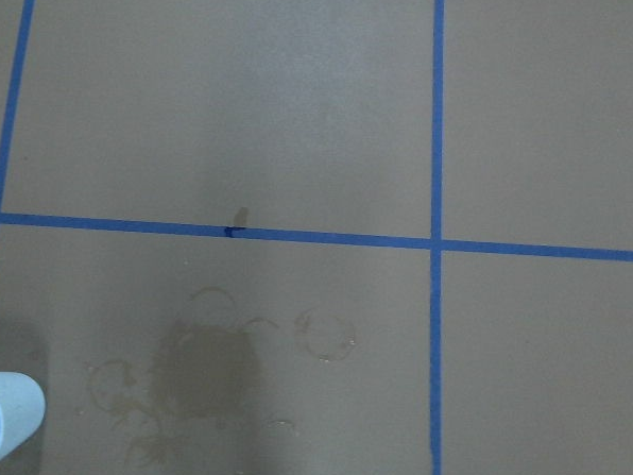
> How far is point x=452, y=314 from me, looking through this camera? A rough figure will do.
44 centimeters
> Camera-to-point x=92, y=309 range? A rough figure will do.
43 centimeters
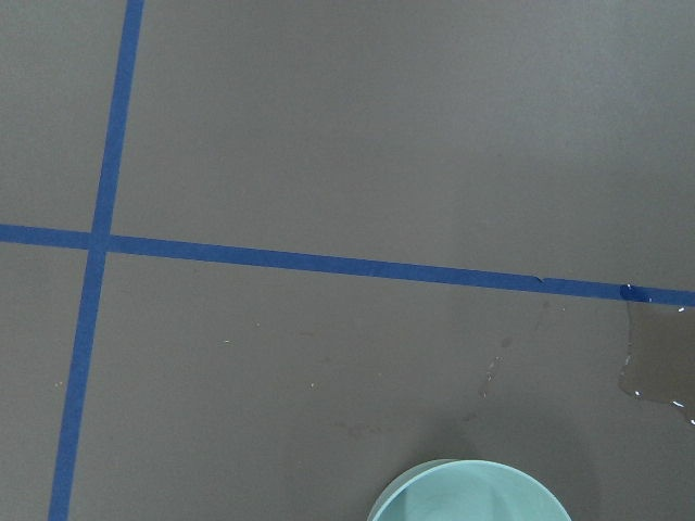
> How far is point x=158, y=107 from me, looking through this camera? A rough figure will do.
30 centimeters
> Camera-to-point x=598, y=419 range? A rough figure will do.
31 centimeters
